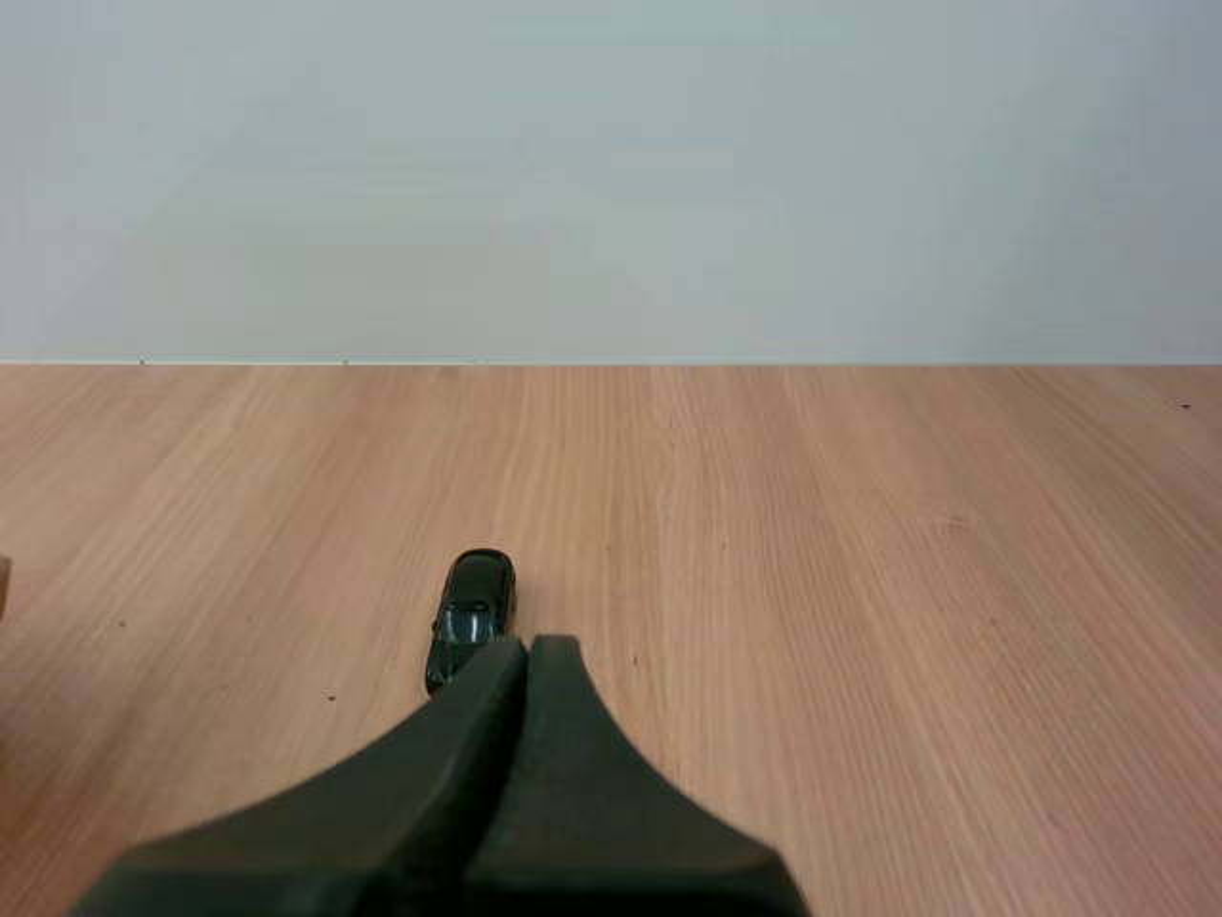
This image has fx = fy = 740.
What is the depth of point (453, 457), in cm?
39.9
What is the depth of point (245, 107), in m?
0.40
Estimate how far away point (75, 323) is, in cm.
47.5
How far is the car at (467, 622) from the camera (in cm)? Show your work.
Real span ~ 2.8 cm
Edge pixels: (436, 616), (509, 630)
Apparent span = sqrt((509 - 436)**2 + (630 - 616)**2) = 74 px
Distance from the camera = focal length * real span / apparent span = 740 * 2.8 / 74 = 28.0 cm
